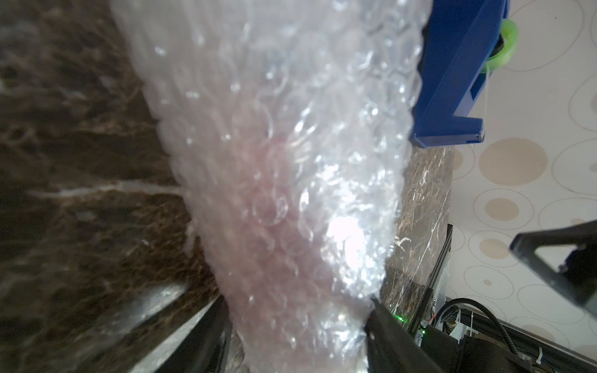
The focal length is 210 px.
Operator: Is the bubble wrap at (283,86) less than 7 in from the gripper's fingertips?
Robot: Yes
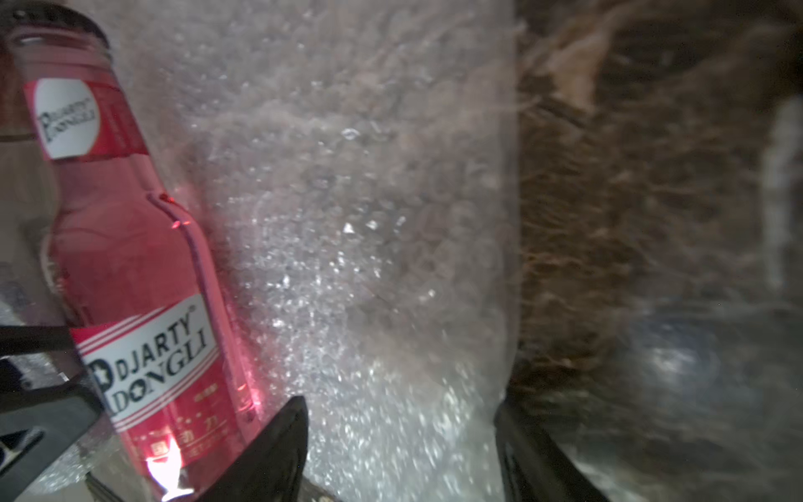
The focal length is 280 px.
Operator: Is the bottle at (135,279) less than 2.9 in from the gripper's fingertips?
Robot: No
